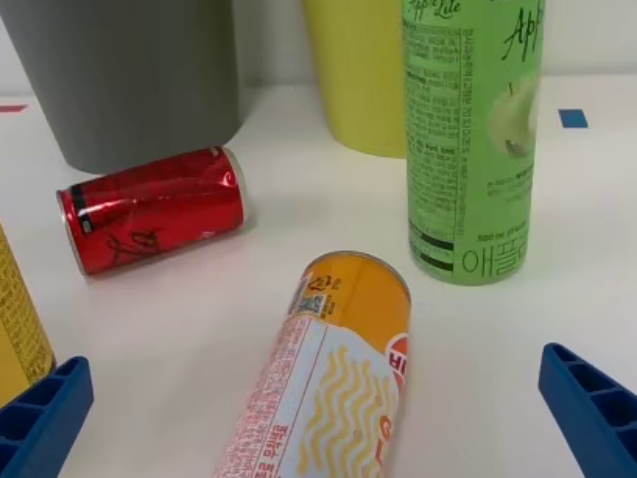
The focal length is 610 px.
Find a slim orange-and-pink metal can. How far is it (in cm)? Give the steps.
Position in the image: (313, 438)
Endpoints: (236, 429), (386, 462)
Span in pixels = √((386 - 236)² + (462 - 429)²) = 154 px
Physical span ≈ 5.2 cm
Distance from the camera = focal length × physical span / span in pixels = 610 × 5.2 / 154 = 20.6 cm
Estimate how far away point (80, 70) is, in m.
0.438
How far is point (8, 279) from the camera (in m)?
0.232
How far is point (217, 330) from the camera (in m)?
0.310
